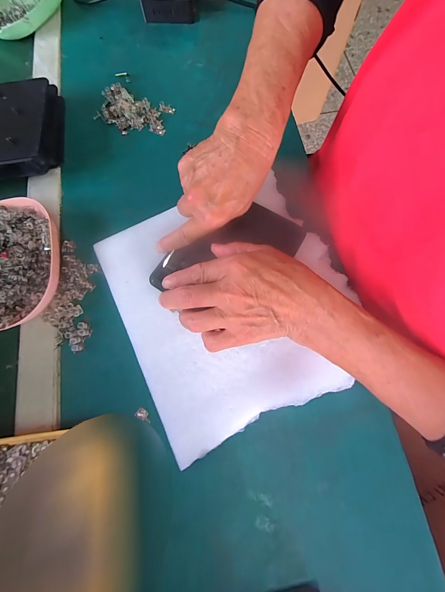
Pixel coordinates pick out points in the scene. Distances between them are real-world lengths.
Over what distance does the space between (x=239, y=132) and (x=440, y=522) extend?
21.00 inches

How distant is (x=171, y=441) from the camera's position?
10.86 inches

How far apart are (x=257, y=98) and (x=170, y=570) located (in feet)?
1.277

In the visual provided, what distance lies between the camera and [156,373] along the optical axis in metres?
0.283

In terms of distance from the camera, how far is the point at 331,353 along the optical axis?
247 mm

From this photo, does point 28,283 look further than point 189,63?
No

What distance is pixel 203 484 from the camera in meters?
0.278

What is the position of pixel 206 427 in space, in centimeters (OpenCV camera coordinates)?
(-1.5, 10.8, 27.7)

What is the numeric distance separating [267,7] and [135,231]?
24.0 centimetres

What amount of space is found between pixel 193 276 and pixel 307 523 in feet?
0.747

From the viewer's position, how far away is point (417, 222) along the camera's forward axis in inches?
7.48

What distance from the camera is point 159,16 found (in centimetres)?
33.3

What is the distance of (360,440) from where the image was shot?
0.943 ft

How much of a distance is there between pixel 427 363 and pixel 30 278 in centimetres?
35.8

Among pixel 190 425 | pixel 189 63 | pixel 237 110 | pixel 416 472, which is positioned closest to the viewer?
pixel 237 110

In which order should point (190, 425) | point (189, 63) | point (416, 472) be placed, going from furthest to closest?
point (416, 472), point (189, 63), point (190, 425)

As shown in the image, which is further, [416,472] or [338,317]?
[416,472]

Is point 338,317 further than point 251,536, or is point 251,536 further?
point 251,536

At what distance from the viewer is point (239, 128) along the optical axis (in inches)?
8.40

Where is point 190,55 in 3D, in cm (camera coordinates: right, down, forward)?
(-4.7, -34.5, 33.7)

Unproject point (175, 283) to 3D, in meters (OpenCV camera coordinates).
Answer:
(-0.044, -0.017, 0.269)

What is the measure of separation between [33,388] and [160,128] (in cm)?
31.7

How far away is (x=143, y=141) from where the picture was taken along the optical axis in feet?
1.058
